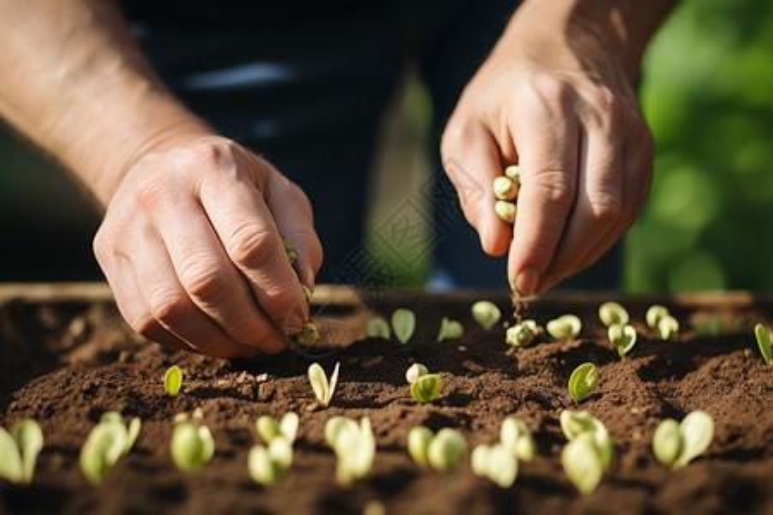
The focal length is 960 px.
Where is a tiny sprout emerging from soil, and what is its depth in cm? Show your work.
Location: (107, 445)
Edge pixels: (86, 478), (133, 419)
Span in pixels = √((133 − 86)² + (478 − 419)²) = 75 px
Actual span ≈ 2.8 cm
Depth = focal length × actual span / span in pixels = 960 × 2.8 / 75 = 35.8 cm
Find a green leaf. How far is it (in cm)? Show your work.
Location: (28, 445)
Edge pixels: (26, 419), (30, 481)
Span in pixels = √((30 − 26)² + (481 − 419)²) = 62 px
Actual span ≈ 2.4 cm
Depth = focal length × actual span / span in pixels = 960 × 2.4 / 62 = 37.2 cm
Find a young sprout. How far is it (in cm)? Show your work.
Location: (351, 448)
Edge pixels: (342, 418), (356, 479)
Span in pixels = √((356 − 342)² + (479 − 418)²) = 63 px
Actual span ≈ 2.4 cm
Depth = focal length × actual span / span in pixels = 960 × 2.4 / 63 = 36.6 cm
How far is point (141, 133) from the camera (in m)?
0.508
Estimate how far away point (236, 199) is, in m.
0.437
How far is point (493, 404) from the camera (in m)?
0.432
